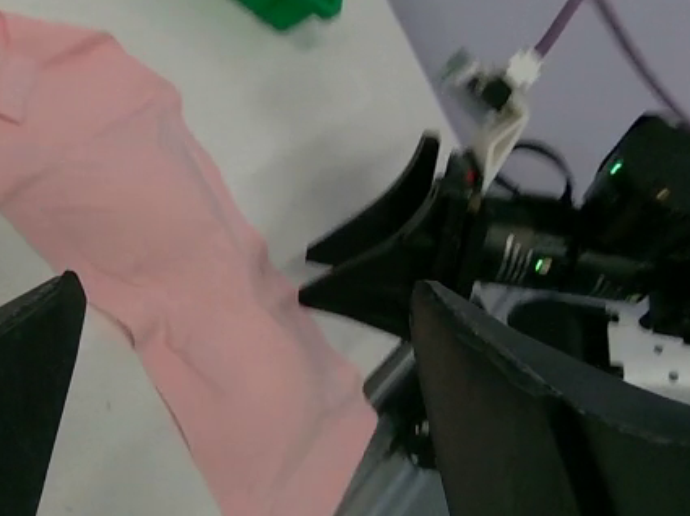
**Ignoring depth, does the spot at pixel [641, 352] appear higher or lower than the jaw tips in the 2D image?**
lower

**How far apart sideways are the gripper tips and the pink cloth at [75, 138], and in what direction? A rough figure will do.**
124 mm left

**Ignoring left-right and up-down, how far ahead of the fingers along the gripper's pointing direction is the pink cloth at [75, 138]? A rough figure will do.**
220 mm

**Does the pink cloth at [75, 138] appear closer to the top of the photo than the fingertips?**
yes

